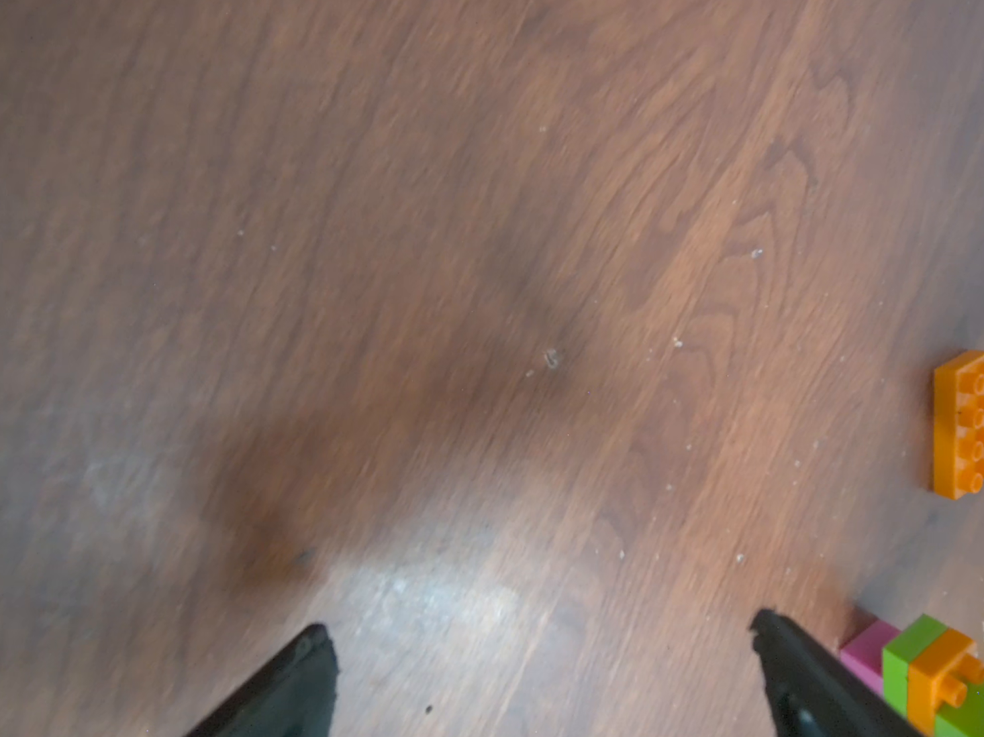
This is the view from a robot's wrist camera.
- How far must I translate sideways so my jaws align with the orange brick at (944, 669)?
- 15.7cm to the right
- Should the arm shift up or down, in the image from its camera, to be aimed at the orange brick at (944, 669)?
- down
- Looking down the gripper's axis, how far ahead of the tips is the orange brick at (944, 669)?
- 4.9cm
